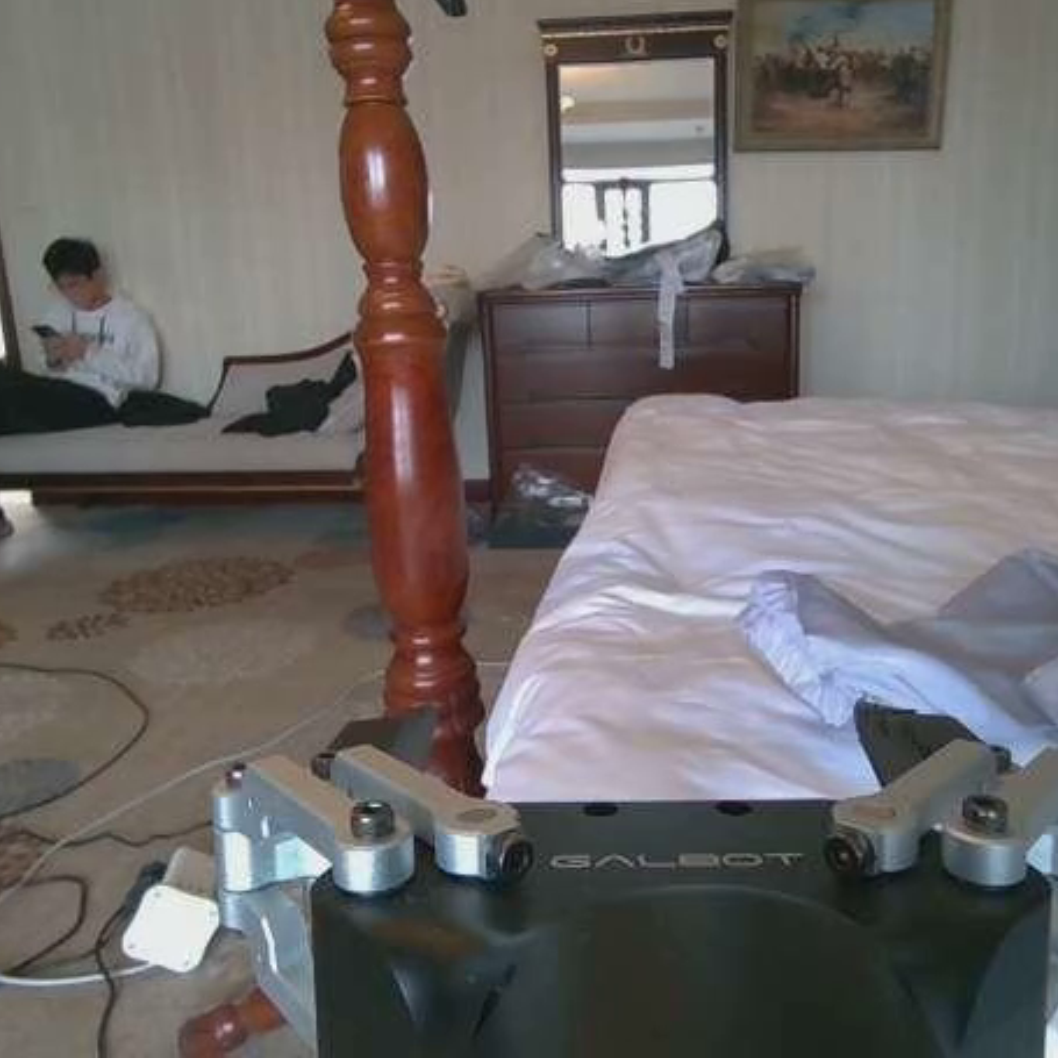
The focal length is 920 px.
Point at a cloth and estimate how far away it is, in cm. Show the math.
Position in the image: (122, 361)
Edges: (92, 313), (118, 403)
Span in pixels = sqrt((118 - 92)^2 + (403 - 313)^2) = 94 px
Actual span: about 40.2 cm
Depth = focal length * actual span / span in pixels = 920 * 40.2 / 94 = 393.4 cm
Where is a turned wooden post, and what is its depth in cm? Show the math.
Position in the image: (417, 510)
Edges: (364, 369), (442, 362)
Span in pixels = sqrt((442 - 364)^2 + (369 - 362)^2) = 78 px
Actual span: about 7.3 cm
Depth = focal length * actual span / span in pixels = 920 * 7.3 / 78 = 86.1 cm
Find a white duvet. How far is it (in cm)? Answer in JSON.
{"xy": [633, 696], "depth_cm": 52.7}
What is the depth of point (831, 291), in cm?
374.9
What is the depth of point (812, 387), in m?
3.84
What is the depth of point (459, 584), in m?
0.92
